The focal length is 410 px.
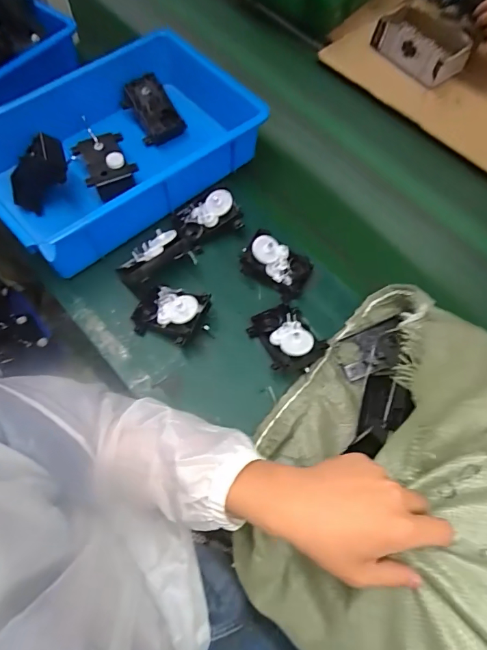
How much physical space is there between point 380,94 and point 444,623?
0.898 m

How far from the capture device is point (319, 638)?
401 millimetres

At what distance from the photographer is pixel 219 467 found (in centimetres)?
36.2

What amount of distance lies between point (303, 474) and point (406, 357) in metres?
0.182

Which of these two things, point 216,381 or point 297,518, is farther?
point 216,381

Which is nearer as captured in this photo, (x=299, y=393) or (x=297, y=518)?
(x=297, y=518)

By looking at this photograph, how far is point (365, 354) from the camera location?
57.2 cm

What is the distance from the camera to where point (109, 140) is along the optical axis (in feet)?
2.202

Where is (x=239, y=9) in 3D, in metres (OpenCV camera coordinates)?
(-0.011, -0.749, 0.977)

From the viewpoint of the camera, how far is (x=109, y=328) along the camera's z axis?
588 millimetres

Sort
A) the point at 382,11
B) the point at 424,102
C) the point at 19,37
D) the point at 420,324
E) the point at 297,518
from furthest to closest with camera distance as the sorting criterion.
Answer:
the point at 382,11 → the point at 424,102 → the point at 19,37 → the point at 420,324 → the point at 297,518

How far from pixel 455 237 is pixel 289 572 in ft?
1.955

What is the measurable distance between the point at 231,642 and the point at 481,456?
3.148ft

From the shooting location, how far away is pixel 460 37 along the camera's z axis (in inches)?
34.01

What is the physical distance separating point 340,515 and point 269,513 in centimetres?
5.6

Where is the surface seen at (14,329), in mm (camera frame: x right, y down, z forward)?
(-642, 12, 1151)

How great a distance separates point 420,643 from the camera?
34.3cm

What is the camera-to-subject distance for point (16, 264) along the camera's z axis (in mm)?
1123

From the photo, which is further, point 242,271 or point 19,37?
point 19,37

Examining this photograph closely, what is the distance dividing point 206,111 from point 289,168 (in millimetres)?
192

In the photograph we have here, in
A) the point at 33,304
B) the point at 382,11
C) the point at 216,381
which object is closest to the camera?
the point at 216,381

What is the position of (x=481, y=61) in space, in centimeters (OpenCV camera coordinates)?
(49.0, -54.1, 84.5)

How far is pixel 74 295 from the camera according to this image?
23.98 inches
